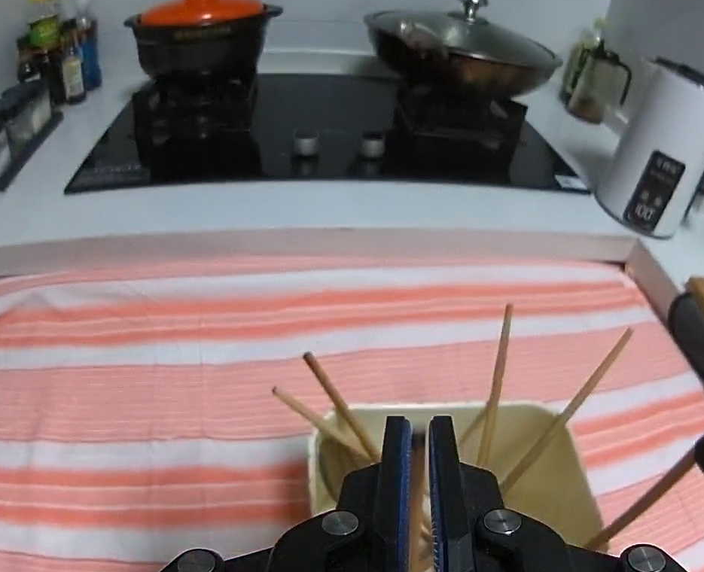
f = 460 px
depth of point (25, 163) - 59.1 cm
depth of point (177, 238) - 48.7 cm
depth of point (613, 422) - 40.1 cm
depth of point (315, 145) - 59.7 cm
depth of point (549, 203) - 59.7 cm
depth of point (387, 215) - 53.4 cm
